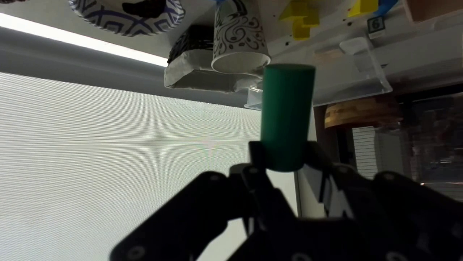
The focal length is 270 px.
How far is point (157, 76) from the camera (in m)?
0.71
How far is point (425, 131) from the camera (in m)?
1.20
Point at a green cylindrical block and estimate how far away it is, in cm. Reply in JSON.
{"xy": [288, 78], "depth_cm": 13.6}
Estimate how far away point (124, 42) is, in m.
0.53
